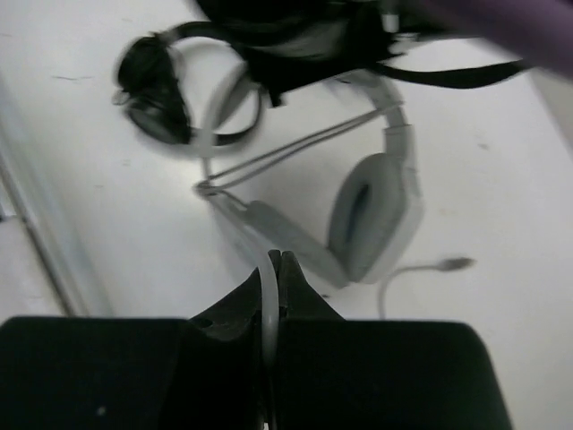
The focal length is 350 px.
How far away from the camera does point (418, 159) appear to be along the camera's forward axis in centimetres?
50.3

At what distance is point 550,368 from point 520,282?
125mm

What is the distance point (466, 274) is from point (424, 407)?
0.521 meters

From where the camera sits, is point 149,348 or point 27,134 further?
point 27,134

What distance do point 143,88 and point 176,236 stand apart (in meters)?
0.172

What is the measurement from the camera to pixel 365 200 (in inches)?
12.50

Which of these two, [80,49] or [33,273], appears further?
[80,49]

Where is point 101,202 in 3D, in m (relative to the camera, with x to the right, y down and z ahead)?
(-0.226, -0.012, 0.410)

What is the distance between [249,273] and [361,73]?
26.0cm

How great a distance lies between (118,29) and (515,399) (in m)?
0.721

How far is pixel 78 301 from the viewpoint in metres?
0.388

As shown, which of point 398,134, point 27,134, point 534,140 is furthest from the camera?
point 534,140

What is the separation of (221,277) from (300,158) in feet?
0.601

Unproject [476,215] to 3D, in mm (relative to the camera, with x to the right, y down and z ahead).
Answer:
(265, 4, 508)

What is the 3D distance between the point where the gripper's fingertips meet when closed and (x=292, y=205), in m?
0.307

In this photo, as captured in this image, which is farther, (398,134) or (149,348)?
(398,134)

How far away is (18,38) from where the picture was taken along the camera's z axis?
0.419 m

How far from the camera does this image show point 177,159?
43.5cm

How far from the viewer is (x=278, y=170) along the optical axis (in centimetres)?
45.9

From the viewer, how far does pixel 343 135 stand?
1.591ft

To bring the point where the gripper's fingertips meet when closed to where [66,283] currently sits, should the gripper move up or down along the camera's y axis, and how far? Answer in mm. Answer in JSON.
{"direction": "down", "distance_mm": 60}

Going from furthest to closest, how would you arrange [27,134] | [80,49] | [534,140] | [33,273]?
[534,140] > [80,49] > [27,134] > [33,273]

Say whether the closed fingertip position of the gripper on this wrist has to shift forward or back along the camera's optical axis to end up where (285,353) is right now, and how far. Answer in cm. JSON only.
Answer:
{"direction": "back", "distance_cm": 11.7}

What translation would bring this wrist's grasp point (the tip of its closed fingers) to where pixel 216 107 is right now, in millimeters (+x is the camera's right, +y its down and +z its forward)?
(-55, -101, 125)

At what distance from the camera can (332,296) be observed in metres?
0.447

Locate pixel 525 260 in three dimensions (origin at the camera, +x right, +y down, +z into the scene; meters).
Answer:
(0.340, 0.070, 0.513)

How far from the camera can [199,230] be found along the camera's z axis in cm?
42.7
